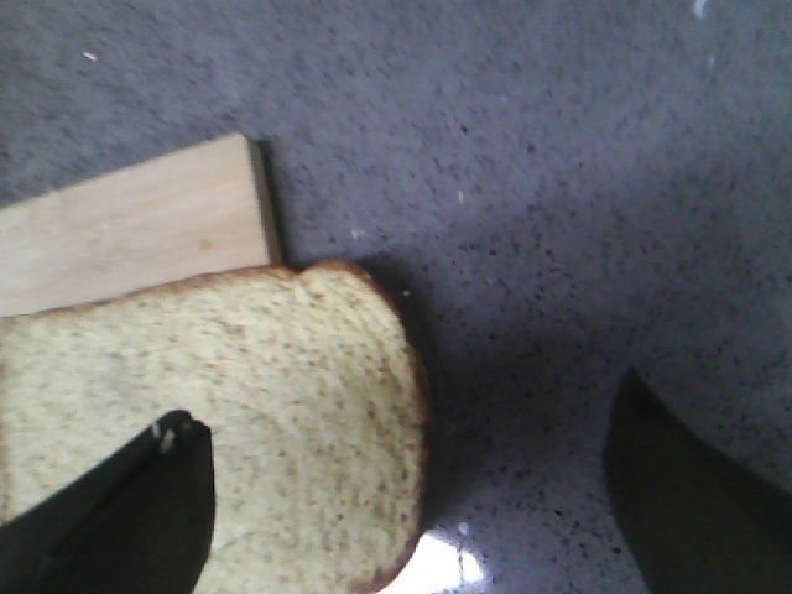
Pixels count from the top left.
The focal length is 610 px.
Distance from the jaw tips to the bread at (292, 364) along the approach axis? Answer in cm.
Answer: 7.8 centimeters
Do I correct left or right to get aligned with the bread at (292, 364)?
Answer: left
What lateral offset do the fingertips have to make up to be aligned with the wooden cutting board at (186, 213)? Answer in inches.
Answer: left 3.3 inches
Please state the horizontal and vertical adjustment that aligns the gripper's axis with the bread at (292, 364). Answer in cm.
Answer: left 3.6 centimeters / down 2.3 centimeters
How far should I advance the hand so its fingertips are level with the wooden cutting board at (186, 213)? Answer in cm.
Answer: 13.0 centimeters
